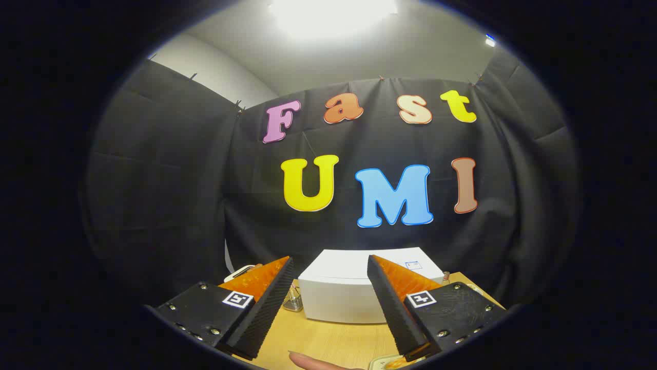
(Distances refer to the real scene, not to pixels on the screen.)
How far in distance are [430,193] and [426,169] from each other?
0.12 metres

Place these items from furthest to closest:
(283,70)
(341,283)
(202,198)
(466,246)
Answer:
(283,70), (202,198), (466,246), (341,283)

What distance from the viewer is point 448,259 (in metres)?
0.60

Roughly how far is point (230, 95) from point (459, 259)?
2512 mm

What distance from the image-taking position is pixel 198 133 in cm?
71.2

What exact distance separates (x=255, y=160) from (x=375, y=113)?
2.433 ft

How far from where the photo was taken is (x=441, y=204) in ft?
2.09

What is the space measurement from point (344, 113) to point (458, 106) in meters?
0.70

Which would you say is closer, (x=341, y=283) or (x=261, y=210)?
(x=341, y=283)

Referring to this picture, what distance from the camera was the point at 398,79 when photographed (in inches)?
30.15

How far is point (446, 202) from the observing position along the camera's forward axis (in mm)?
631

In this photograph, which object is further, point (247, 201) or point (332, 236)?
point (247, 201)

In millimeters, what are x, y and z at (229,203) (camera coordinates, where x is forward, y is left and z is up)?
(901, 639, -85)

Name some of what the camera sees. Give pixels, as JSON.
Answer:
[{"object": "wooden desk", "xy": [328, 337]}]

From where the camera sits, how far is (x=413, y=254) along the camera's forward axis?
539mm

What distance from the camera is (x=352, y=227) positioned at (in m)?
0.73

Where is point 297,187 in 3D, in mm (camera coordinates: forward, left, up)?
(812, 172, 25)

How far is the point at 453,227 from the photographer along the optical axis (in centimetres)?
61.3
